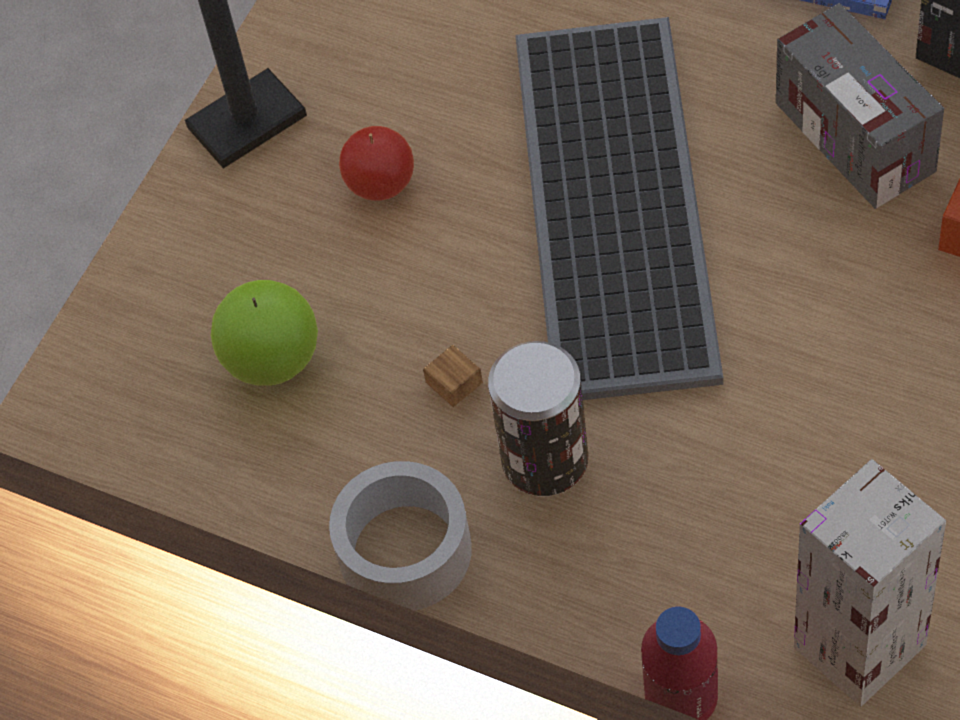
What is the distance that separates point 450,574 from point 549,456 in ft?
0.367

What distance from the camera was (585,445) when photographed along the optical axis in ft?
5.801

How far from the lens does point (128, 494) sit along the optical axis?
1822 mm

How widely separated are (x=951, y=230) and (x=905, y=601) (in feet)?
1.224

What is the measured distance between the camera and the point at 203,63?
3.068 meters

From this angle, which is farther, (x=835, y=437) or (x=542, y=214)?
(x=542, y=214)

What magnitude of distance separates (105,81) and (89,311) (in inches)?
47.55

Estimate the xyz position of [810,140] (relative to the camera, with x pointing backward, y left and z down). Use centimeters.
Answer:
(-193.8, -26.9, -17.8)

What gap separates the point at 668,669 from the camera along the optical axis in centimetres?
161.0

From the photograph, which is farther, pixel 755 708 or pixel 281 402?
pixel 281 402

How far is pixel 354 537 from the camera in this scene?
5.820 ft

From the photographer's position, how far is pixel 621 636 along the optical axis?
1.722 m

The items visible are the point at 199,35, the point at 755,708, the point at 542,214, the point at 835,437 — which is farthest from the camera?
the point at 199,35

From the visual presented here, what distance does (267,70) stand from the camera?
2.010 meters

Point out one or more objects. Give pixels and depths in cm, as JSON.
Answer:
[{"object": "block", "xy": [453, 375], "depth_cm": 182.6}, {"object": "box", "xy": [858, 105], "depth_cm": 184.8}]

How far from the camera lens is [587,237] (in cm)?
189.1

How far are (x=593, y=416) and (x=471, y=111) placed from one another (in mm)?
314

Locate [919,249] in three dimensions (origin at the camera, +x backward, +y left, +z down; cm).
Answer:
(-187.4, -34.5, -8.7)
